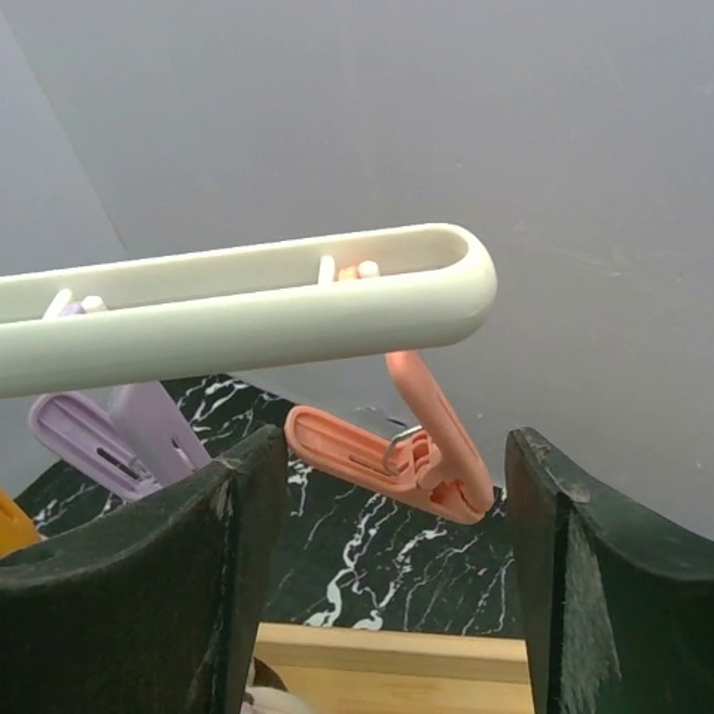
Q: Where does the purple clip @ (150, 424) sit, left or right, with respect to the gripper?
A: left
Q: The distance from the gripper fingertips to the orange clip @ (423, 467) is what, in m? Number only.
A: 0.012
